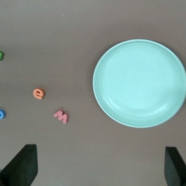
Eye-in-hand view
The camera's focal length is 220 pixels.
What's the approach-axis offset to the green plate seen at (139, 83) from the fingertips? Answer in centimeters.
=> 31.8 cm.
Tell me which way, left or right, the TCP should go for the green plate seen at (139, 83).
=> Right.
